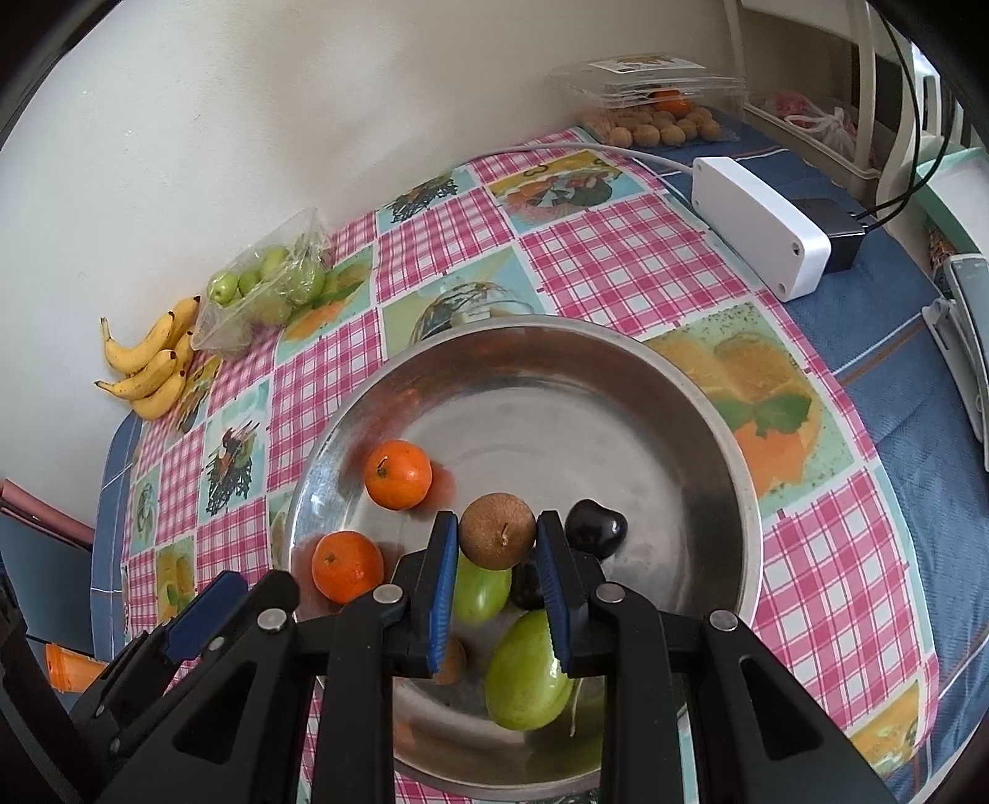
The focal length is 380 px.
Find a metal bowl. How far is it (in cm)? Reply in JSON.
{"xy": [554, 411], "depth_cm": 19.8}
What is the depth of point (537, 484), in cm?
18.8
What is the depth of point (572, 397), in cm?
19.6
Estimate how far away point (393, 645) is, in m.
0.064
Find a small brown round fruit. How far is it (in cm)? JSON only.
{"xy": [496, 523], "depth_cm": 11.6}
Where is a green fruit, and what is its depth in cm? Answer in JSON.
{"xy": [526, 688], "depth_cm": 11.9}
